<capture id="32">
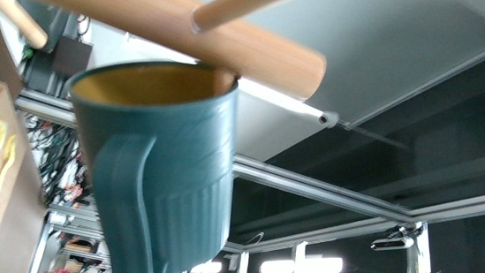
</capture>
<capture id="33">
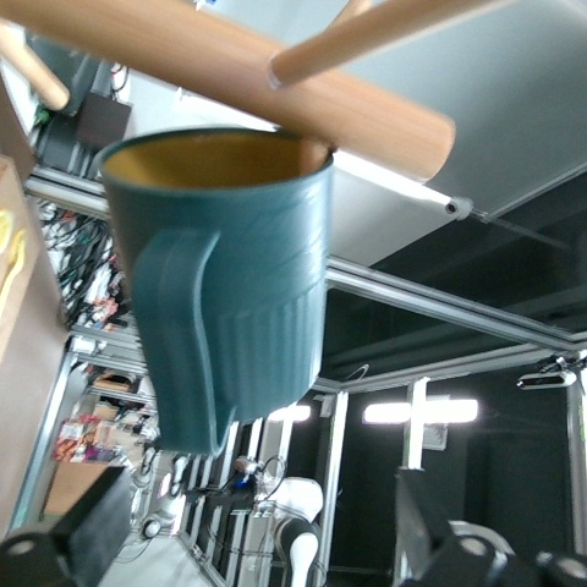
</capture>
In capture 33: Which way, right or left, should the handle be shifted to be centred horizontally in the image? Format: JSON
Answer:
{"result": "right"}
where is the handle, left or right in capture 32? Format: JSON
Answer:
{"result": "left"}
